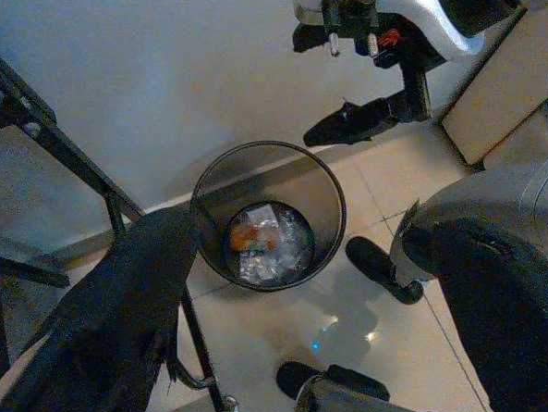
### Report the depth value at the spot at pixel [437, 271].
100 millimetres.

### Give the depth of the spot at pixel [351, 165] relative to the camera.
913 millimetres.

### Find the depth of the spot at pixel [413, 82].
219 millimetres.

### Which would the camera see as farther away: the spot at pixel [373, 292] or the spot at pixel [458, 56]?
The spot at pixel [373, 292].

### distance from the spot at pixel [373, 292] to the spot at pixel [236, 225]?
335 millimetres.

